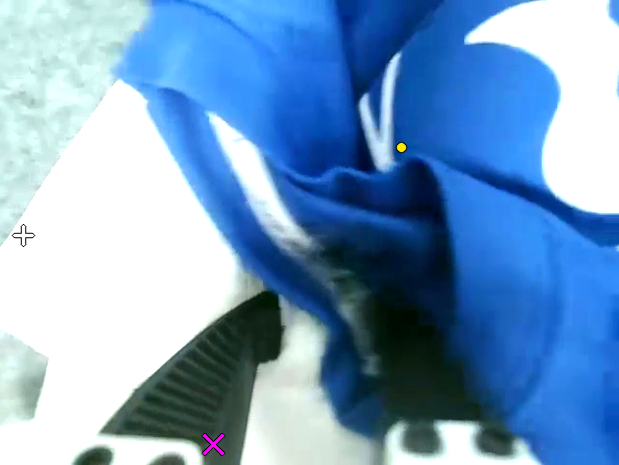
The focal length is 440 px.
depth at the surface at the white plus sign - 0.115 meters.
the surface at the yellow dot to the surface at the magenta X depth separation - 0.043 meters.
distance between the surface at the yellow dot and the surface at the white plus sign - 0.104 meters.
